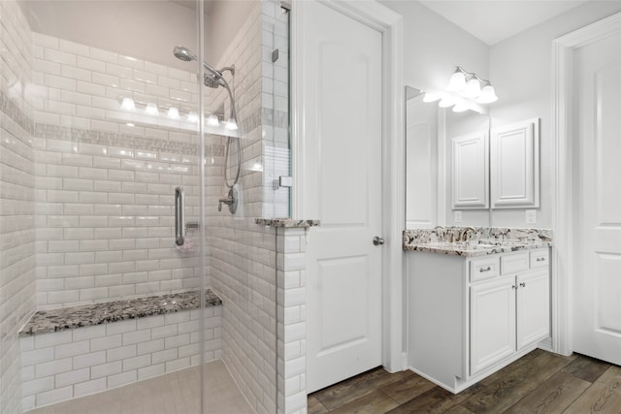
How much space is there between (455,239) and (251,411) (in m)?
1.88

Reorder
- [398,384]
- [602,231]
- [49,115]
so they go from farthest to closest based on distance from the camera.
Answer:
[602,231]
[398,384]
[49,115]

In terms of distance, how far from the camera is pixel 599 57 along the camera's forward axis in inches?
86.7

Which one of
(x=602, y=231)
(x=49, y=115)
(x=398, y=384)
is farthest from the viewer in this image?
(x=602, y=231)

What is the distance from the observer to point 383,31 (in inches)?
80.4

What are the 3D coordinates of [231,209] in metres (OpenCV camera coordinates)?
(-0.45, 0.02, 1.72)

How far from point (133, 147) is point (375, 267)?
1.67m

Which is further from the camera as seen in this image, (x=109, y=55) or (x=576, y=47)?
(x=576, y=47)

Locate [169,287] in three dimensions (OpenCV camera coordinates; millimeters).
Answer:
(-867, 495, 1863)

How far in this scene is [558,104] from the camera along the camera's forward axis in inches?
91.6

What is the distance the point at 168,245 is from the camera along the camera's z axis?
1861mm

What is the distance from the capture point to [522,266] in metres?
2.08

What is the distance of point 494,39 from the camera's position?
2713 millimetres

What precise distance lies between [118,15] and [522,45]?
3050mm

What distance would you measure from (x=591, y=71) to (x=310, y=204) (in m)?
2.34

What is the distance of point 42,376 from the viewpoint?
4.92 ft

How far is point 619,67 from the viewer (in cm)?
211

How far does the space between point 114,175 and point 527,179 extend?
302cm

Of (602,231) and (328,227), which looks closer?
(328,227)

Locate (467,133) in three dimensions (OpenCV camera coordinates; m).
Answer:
(1.35, -0.63, 2.60)

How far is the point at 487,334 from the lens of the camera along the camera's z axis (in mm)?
1796

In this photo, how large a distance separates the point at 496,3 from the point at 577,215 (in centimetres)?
171
